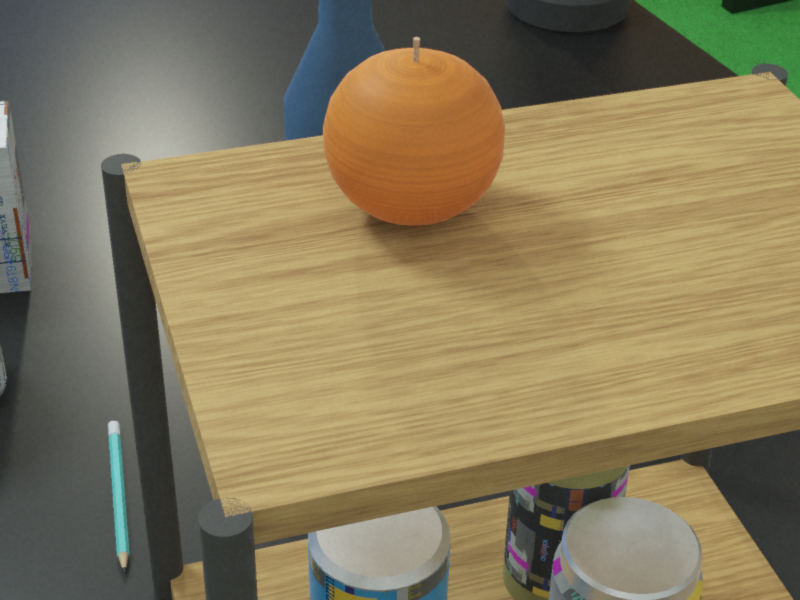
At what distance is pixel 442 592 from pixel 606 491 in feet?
0.364

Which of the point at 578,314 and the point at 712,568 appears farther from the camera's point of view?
the point at 712,568

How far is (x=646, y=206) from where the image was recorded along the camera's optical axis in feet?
2.073

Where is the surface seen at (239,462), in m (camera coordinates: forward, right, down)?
(0.500, -0.055, 0.056)

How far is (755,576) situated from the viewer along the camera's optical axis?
2.672 feet

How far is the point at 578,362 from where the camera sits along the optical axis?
0.546 meters

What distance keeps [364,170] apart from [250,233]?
62 millimetres

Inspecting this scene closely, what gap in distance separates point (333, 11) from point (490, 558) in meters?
0.325

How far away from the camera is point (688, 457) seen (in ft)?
2.898

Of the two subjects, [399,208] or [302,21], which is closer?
[399,208]

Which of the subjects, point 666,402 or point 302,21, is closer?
point 666,402

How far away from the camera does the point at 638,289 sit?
0.584 metres

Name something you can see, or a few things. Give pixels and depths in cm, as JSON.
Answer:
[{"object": "pencil", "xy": [118, 494], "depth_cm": 86.9}]

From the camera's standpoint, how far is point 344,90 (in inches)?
23.20

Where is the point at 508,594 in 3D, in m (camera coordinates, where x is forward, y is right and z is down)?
(0.801, 0.060, 0.162)

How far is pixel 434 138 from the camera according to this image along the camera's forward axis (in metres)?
0.571

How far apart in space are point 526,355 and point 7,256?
1.873 ft

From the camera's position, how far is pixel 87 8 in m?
1.399
